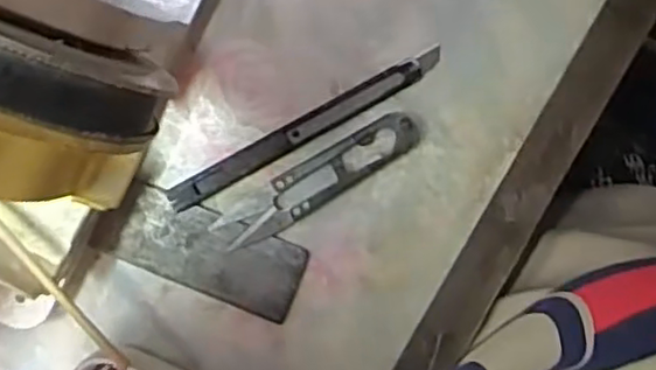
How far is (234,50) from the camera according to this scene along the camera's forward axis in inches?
13.44

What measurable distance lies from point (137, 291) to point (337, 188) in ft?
0.35

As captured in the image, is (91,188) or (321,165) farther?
(321,165)

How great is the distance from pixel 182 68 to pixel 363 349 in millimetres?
157

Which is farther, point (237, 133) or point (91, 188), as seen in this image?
point (237, 133)

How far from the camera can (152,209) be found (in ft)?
1.15

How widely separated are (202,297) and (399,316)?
0.09 meters

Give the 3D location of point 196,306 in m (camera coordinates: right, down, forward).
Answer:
(-0.062, 0.058, 0.360)

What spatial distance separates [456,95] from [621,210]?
6.02 inches

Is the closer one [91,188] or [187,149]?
[91,188]

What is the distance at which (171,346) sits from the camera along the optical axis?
36.5 centimetres

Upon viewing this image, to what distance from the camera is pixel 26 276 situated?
304mm

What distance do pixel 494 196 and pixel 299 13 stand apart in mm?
123

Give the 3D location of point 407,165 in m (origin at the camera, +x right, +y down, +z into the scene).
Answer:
(0.037, -0.009, 0.353)

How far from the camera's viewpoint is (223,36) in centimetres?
34.0

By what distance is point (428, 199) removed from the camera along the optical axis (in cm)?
35.6

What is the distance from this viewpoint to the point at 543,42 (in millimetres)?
347

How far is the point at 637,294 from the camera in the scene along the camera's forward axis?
28.4cm

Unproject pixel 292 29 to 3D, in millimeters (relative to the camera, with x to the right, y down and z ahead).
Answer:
(-16, -70, 342)

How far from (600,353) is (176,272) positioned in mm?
188

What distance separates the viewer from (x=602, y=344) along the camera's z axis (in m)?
0.27
